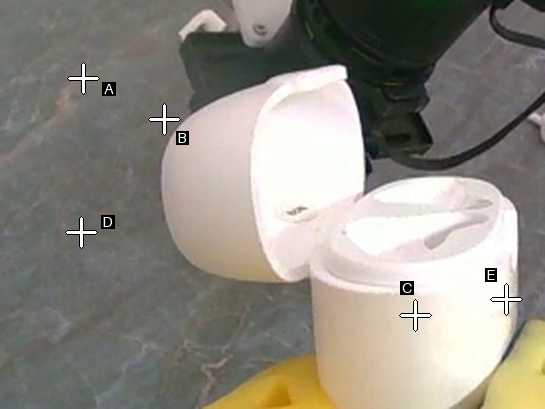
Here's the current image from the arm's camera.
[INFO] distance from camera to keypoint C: 7.2 centimetres.
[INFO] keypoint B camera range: 45.3 centimetres.
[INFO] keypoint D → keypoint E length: 34.5 centimetres.
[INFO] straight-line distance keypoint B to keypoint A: 5.6 centimetres.
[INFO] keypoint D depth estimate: 40.3 centimetres.
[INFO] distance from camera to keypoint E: 7.8 centimetres.
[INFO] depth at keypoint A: 46.7 centimetres.
